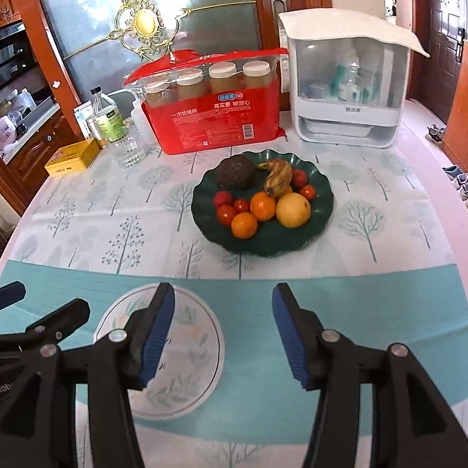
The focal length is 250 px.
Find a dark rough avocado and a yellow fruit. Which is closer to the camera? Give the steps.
Dark rough avocado: pixel (235, 173), depth ≈ 41.8 cm
Yellow fruit: pixel (293, 210), depth ≈ 35.0 cm
Depths: 35.0 < 41.8
Closer: yellow fruit
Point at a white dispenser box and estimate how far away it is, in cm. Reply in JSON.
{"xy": [346, 89], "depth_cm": 39.5}
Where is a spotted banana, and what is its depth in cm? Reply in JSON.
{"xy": [280, 178], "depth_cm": 34.8}
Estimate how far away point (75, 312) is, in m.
0.13
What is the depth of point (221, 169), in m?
0.43
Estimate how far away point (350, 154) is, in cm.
47.4
